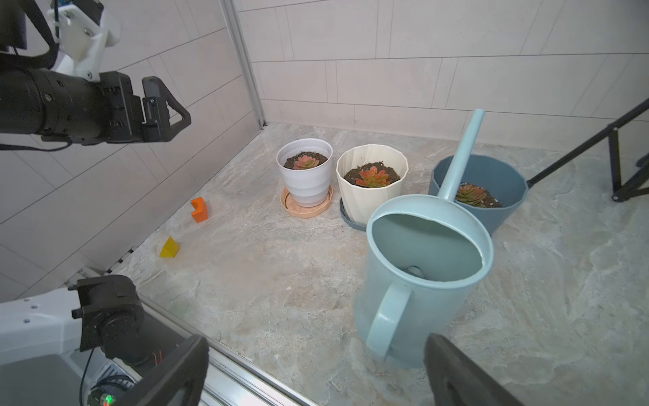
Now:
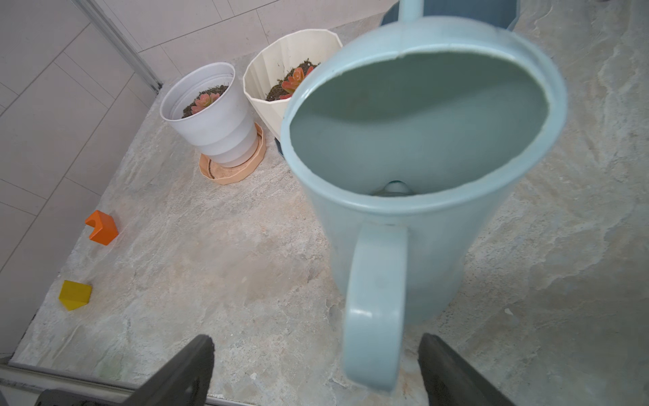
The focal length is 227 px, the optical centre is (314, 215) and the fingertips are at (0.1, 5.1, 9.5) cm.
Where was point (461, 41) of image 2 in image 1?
[456, 226]
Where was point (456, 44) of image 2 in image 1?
[453, 226]
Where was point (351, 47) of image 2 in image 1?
[411, 200]
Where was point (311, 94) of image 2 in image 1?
[388, 215]
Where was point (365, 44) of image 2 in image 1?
[417, 203]
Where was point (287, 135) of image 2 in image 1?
[371, 227]
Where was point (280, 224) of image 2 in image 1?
[325, 261]
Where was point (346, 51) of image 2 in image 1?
[408, 200]
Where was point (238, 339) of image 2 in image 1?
[273, 327]
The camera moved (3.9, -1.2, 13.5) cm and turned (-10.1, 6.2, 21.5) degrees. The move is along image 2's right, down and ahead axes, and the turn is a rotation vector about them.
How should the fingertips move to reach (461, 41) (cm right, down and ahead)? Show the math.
Same point in image 1: (456, 226)
Lens distortion: small, but non-square pixels can throw off triangulation
Depth ≈ 8.6 cm
Right of the camera ≈ 5.6 cm
Down from the camera ≈ -6.2 cm
From the fingertips = (right, down, depth) − fingertips = (5.6, -6.2, 8.6) − (0.1, 5.1, 9.5) = (5.5, -11.3, -0.9) cm
If I closed now, would that point be between the fingertips? no
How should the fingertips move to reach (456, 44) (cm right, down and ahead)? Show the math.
Same point in image 1: (453, 226)
Lens distortion: small, but non-square pixels can throw off triangulation
Depth ≈ 8.6 cm
Right of the camera ≈ 5.4 cm
Down from the camera ≈ -6.0 cm
From the fingertips = (right, down, depth) − fingertips = (5.4, -6.0, 8.6) − (0.1, 5.1, 9.5) = (5.3, -11.1, -0.9) cm
If I closed now, would that point be between the fingertips? no
